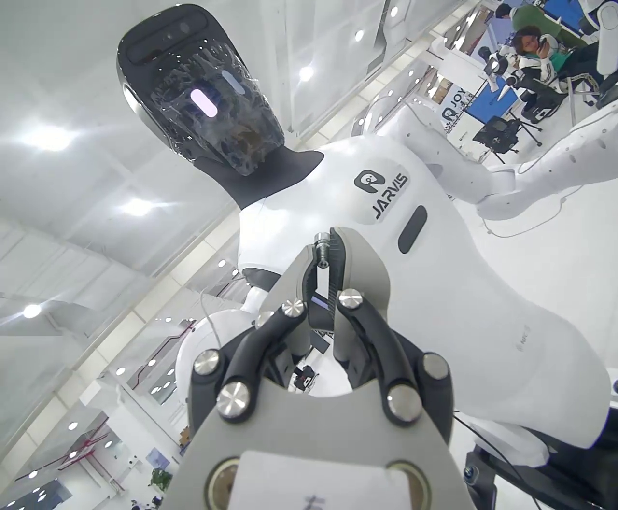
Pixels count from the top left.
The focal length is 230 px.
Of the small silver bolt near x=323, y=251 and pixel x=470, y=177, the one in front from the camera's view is the small silver bolt near x=323, y=251.
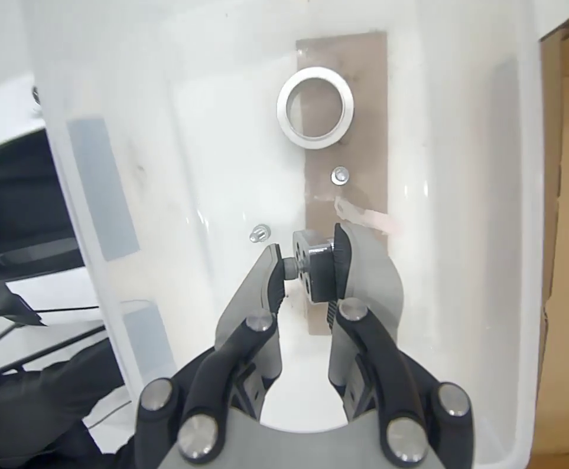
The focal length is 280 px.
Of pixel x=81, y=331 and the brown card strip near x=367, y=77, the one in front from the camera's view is the brown card strip near x=367, y=77.
